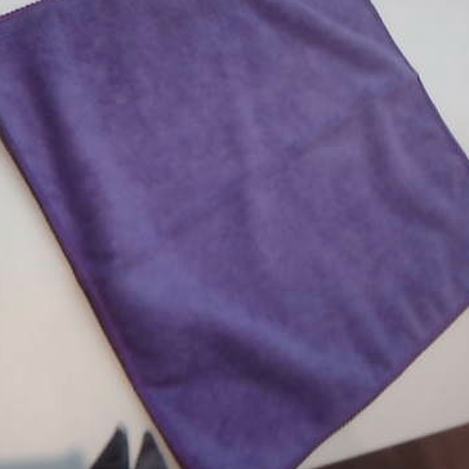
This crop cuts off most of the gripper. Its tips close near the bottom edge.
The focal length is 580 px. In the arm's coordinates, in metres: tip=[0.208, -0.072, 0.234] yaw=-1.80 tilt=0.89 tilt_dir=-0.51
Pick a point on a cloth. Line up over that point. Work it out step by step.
Cloth: at (273, 219)
Spot straight below the gripper: (23, 432)
Error right in the image: about 0.137 m
Error up in the image: about 0.127 m
Image right, in the arm's axes = (cos(yaw), sin(yaw)) = (cos(-1.80), sin(-1.80)) = (-0.227, -0.974)
Image up, in the arm's axes = (-sin(yaw), cos(yaw)) = (0.974, -0.227)
Move = error right * image right + error up * image up = 0.137 * (-0.227, -0.974) + 0.127 * (0.974, -0.227) = (0.093, -0.162) m
Goal = tip + move = (0.208, -0.072) + (0.093, -0.162) = (0.301, -0.234) m
Distance to move = sqrt(0.093^2 + (-0.162)^2) = 0.187 m
Lined up before moving (within 0.02 m)? 0.187 >= 0.02, so no
